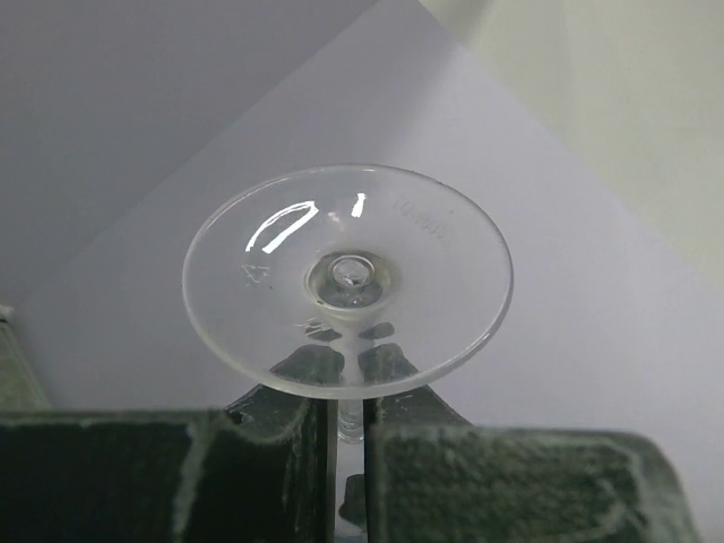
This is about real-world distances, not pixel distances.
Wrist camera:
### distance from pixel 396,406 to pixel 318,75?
32.6 in

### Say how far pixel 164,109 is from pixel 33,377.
18.5 in

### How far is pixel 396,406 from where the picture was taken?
3.3 in

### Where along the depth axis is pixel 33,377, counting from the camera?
30.8 in

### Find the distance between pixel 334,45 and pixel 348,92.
3.7 in

